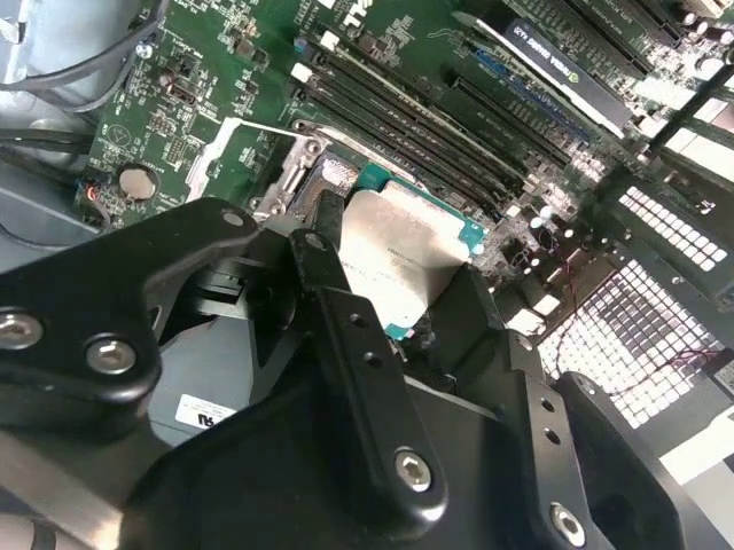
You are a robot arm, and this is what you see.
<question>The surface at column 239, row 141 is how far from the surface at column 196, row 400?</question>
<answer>Roughly 14.7 centimetres.</answer>
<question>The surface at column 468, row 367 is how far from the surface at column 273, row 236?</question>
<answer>Roughly 6.4 centimetres.</answer>
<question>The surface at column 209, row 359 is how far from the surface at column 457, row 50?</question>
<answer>Roughly 22.0 centimetres.</answer>
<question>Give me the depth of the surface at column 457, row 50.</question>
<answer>The camera is 24.6 centimetres from the surface at column 457, row 50.</answer>
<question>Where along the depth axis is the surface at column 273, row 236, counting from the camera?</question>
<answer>11.5 centimetres.</answer>
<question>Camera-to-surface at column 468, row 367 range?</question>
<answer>Close to 12.5 centimetres.</answer>
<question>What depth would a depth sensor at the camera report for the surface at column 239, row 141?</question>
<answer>The camera is 26.5 centimetres from the surface at column 239, row 141.</answer>
